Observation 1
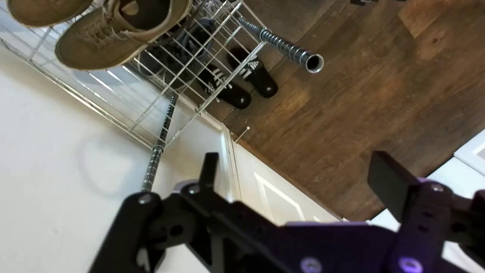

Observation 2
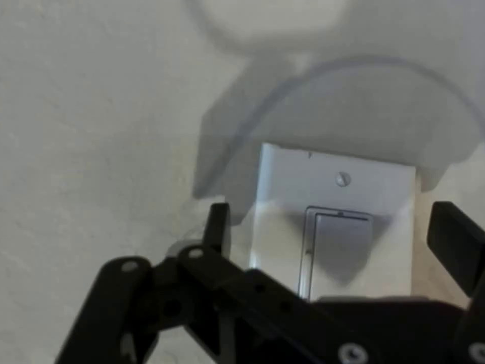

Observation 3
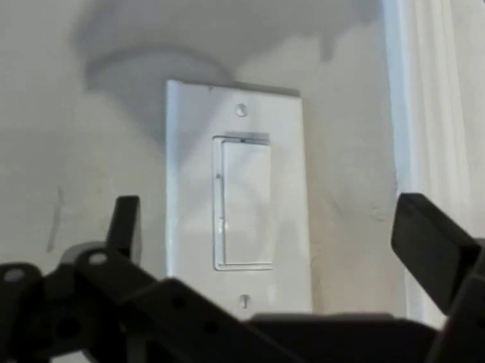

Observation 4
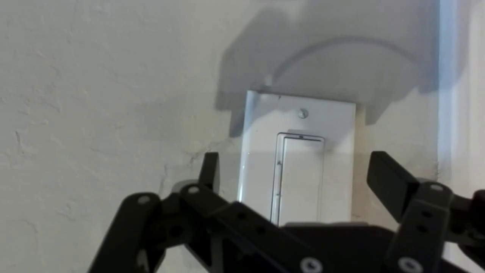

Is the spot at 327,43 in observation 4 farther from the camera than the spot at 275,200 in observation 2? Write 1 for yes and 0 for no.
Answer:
1
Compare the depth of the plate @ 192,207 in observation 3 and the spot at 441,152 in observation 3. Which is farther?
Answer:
the spot at 441,152 in observation 3
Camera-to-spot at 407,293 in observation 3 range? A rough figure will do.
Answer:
1ft
